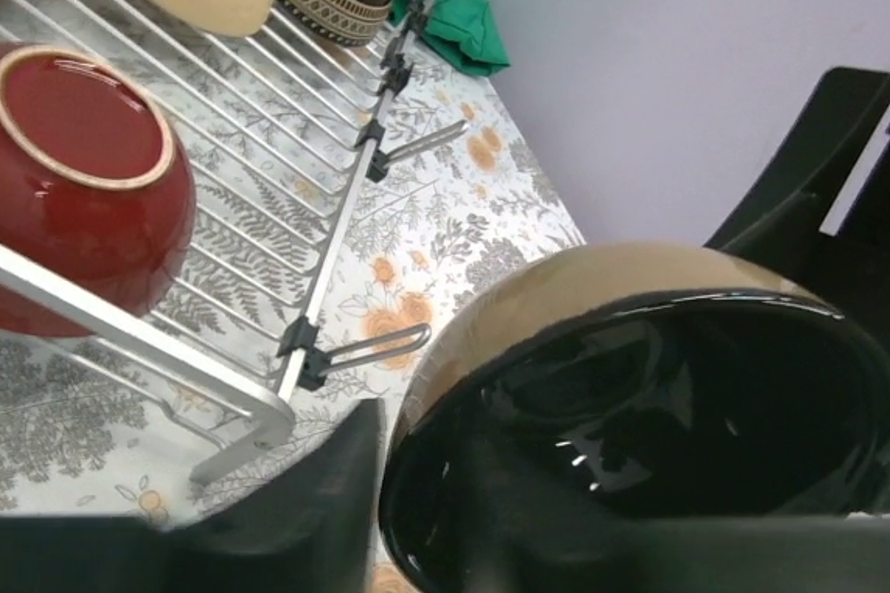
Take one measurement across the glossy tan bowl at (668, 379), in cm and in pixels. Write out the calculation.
Actual span ≈ 9.2 cm
Edges: (389, 461), (871, 340)
Span in the image = √((871 - 389)² + (461 - 340)²) = 497 px
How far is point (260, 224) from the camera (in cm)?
39.0
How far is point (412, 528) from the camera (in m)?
0.135
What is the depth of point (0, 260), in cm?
18.7
